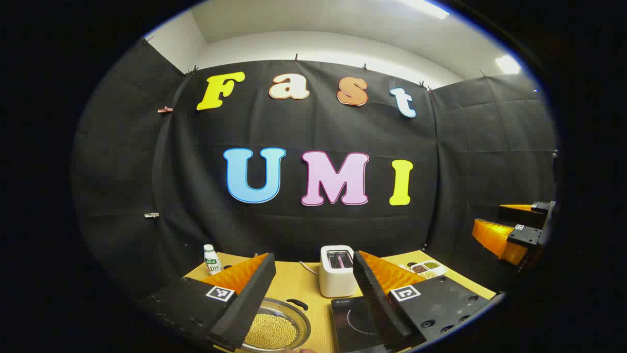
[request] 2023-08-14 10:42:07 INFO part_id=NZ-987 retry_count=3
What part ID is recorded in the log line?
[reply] NZ-987
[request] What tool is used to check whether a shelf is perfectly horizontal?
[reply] A spirit level
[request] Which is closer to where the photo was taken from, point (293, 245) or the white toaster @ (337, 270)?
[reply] the white toaster @ (337, 270)
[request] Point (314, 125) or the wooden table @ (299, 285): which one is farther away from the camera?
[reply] point (314, 125)
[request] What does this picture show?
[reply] A wide-angle view over a gripper's jaws shows a wooden table with a white toaster, a black cooktop, a bowl of small yellowish pieces and a white bottle, in front of a black curtain with colourful letters spelling Fast UMI.
